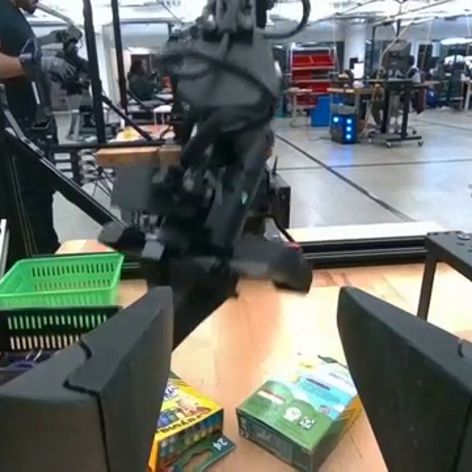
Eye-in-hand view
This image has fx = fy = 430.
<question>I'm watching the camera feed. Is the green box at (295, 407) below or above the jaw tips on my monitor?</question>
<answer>below</answer>
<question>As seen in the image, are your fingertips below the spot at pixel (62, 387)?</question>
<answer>no</answer>
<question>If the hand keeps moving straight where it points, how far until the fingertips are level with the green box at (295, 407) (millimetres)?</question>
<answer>approx. 189 millimetres</answer>
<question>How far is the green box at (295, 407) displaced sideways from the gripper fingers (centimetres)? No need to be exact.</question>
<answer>right 5 centimetres</answer>
